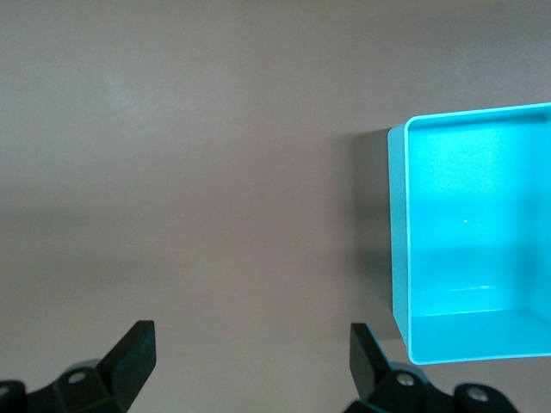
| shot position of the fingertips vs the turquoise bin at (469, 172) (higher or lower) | Lower. |
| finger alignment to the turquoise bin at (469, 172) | 30 centimeters right; 7 centimeters up. |
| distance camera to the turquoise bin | 49 centimeters. |
